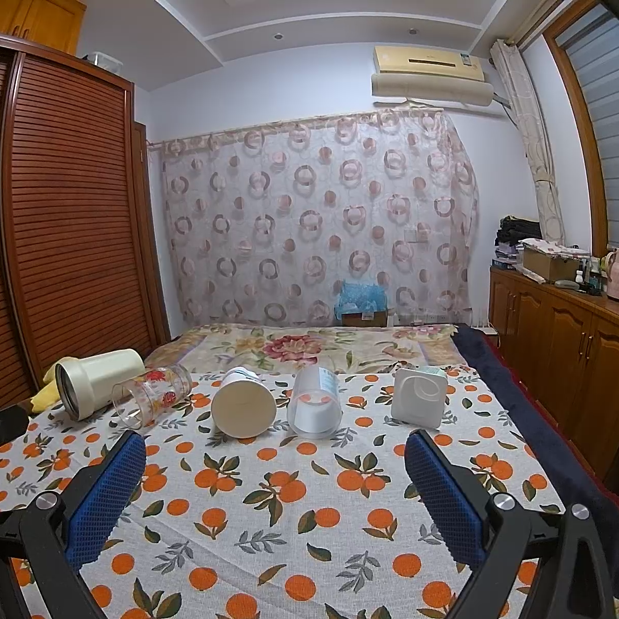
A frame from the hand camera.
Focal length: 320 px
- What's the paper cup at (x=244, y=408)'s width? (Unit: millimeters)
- about 71mm
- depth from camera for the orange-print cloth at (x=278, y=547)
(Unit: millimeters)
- about 203mm
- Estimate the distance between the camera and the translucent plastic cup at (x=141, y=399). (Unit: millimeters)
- about 360mm
